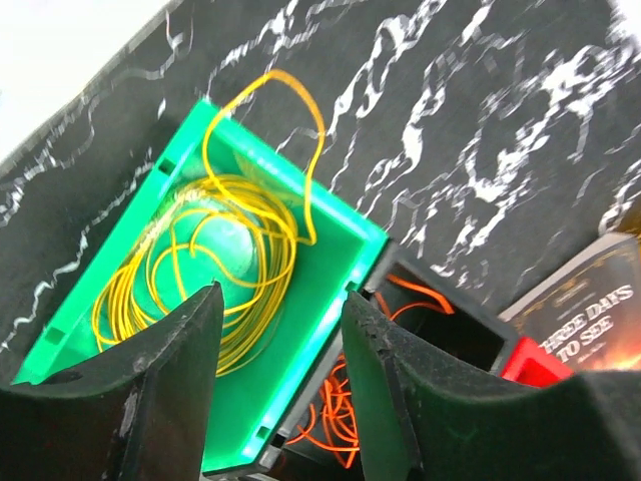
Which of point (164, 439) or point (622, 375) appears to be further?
point (164, 439)

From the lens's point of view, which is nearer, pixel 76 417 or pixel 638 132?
pixel 76 417

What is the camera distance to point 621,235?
0.41 meters

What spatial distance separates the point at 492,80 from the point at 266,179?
0.754ft

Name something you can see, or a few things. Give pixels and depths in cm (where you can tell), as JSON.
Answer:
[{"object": "green bin", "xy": [349, 263], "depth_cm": 23.4}, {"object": "yellow cable", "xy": [273, 263]}, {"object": "orange cable", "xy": [331, 411]}, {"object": "black bin", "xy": [462, 336], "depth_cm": 30.6}]

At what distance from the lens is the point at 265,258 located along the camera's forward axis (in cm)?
28.8

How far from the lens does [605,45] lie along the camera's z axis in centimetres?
39.9

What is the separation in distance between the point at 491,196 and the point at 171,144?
27.1cm

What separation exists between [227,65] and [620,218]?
0.39 metres

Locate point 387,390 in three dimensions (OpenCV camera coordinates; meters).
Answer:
(0.012, 0.028, 0.083)

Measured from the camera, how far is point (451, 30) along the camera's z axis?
13.17 inches

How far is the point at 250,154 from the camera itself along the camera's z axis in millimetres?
203

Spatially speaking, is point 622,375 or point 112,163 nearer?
point 622,375

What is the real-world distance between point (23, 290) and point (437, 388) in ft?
0.85

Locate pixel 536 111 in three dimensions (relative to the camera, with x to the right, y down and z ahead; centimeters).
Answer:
(17.9, -10.8, 37.6)

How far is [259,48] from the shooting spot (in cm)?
27.9

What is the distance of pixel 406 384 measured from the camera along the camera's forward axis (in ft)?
0.24

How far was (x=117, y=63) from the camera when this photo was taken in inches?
9.71
